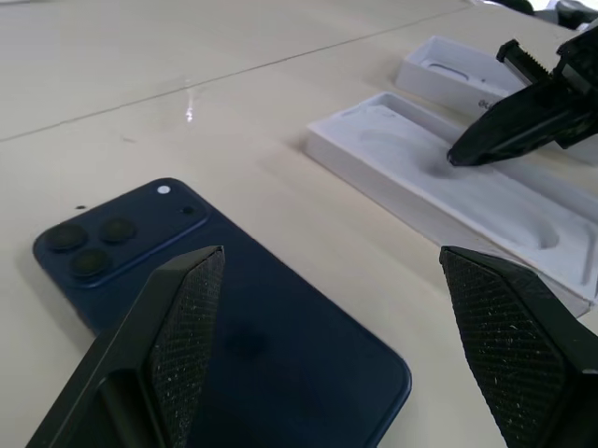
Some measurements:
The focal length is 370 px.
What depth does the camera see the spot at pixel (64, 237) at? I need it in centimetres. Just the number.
16.1
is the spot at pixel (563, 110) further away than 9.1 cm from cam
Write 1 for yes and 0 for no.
1
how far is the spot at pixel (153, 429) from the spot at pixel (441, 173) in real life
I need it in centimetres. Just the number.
22.9
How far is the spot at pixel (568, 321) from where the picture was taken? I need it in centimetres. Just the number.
6.4
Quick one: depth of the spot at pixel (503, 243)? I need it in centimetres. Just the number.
19.1
